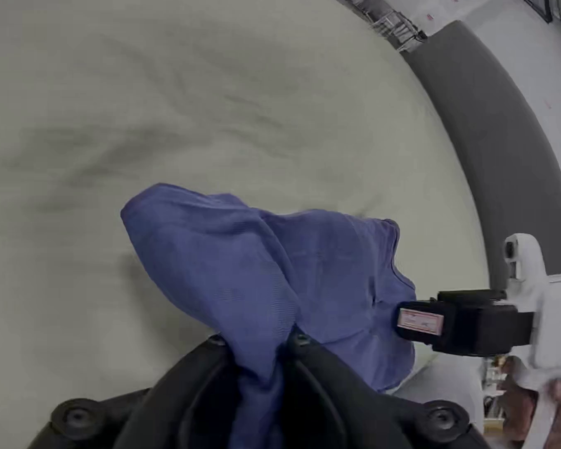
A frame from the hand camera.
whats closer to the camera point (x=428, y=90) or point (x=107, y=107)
point (x=107, y=107)
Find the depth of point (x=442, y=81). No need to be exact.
981mm
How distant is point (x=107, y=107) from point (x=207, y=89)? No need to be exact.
105mm
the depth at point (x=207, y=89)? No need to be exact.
212mm
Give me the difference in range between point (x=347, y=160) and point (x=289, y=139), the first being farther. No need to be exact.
54mm
